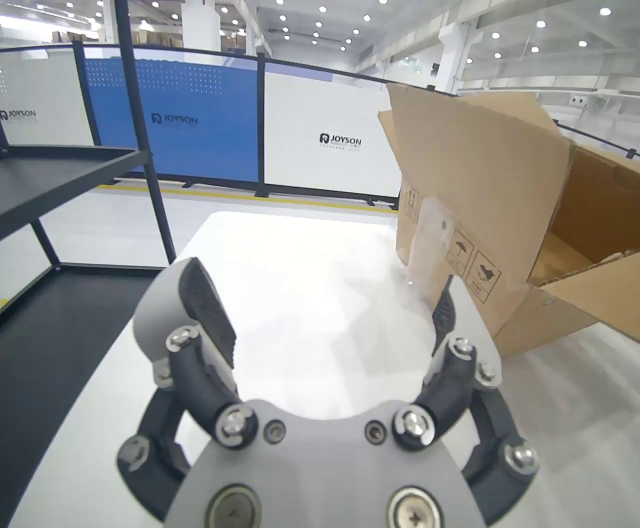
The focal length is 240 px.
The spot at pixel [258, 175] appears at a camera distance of 2.32 m.
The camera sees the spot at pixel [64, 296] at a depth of 0.60 m.
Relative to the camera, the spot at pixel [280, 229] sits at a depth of 0.53 m.
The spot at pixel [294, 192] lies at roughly 2.45 m from the camera.
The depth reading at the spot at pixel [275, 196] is 2.44 m.
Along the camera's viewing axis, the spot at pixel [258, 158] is 2.23 m out.
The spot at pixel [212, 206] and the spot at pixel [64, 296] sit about 1.59 m from each other.
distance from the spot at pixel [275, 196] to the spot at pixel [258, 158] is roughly 0.39 m
